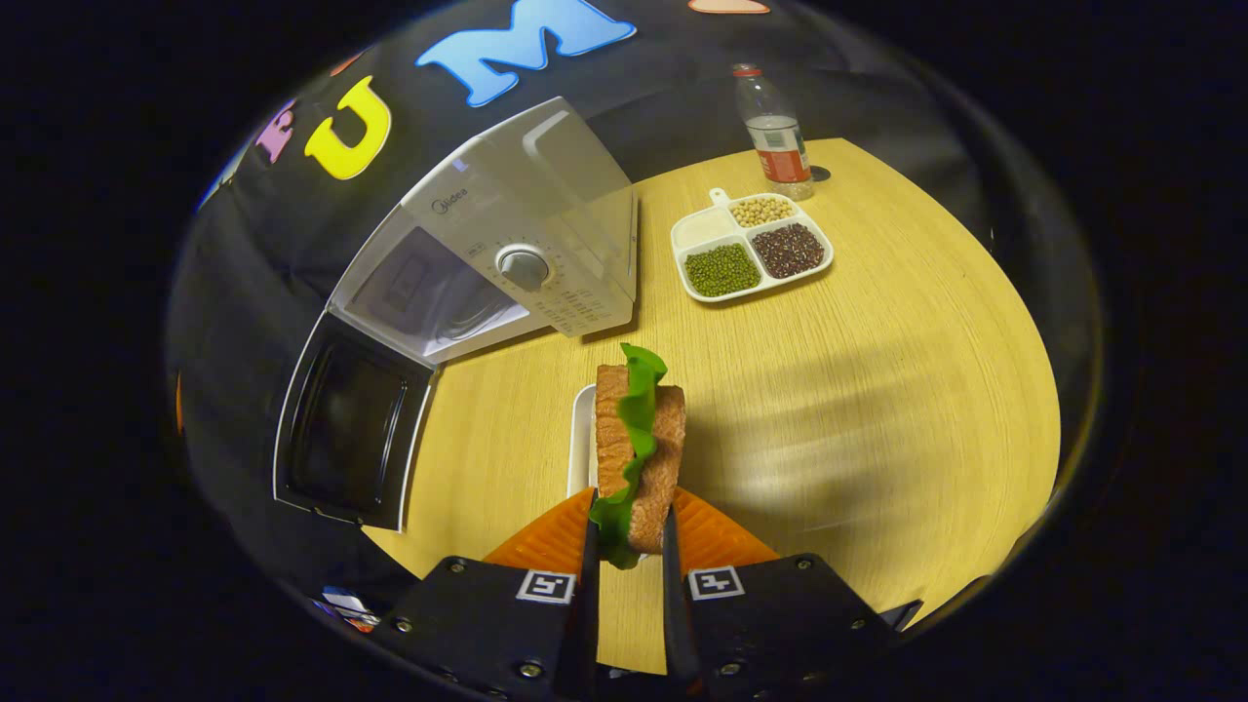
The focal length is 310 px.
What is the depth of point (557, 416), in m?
0.316
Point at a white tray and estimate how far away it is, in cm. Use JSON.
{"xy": [708, 227], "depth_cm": 32.1}
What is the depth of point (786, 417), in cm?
20.3
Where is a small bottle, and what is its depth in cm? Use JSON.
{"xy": [786, 147], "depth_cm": 22.9}
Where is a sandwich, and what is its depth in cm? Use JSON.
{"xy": [639, 406], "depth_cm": 11.7}
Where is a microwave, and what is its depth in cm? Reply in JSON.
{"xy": [495, 259], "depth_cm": 22.7}
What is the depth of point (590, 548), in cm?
8.7
